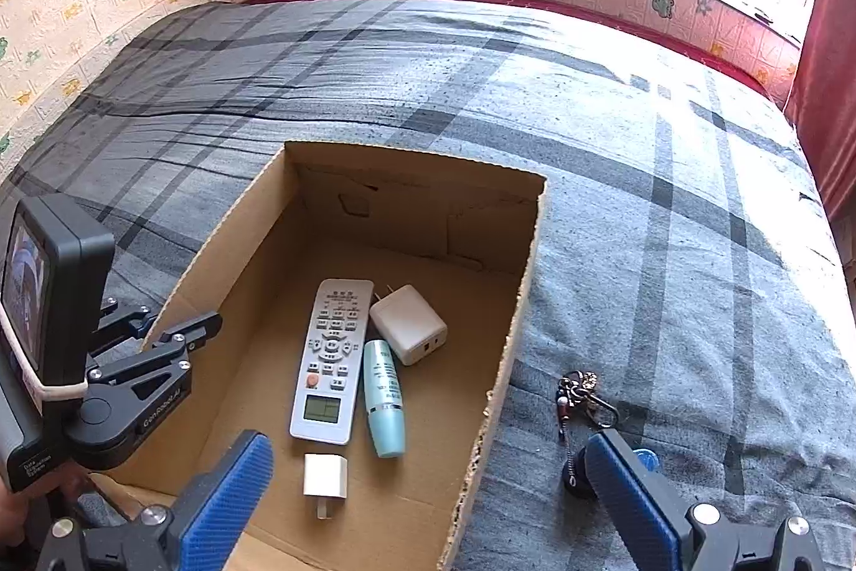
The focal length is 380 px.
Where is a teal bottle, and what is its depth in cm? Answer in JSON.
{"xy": [385, 398], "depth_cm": 26.1}
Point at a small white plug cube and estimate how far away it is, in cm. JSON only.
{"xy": [325, 476], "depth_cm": 23.5}
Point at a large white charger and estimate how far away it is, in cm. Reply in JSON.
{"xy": [408, 323], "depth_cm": 28.6}
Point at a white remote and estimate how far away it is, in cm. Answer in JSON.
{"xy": [330, 360], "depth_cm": 28.2}
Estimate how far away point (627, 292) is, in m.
0.32
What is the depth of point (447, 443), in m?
0.27
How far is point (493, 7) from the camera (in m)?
0.64
